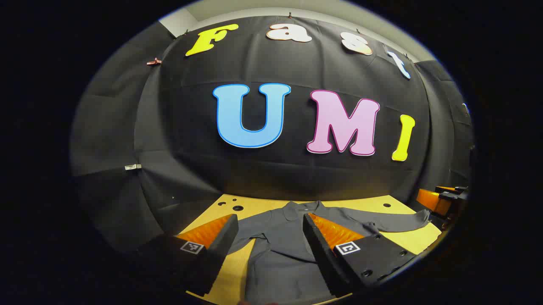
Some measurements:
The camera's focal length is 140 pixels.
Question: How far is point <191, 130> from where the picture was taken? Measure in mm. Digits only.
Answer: 567

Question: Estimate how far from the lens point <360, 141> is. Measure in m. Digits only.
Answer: 0.535

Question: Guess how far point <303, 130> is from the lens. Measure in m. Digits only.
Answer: 0.546

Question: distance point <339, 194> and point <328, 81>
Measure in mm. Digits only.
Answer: 643

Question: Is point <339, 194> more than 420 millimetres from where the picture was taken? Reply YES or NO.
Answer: YES

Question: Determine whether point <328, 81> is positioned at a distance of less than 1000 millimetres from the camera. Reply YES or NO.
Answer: YES

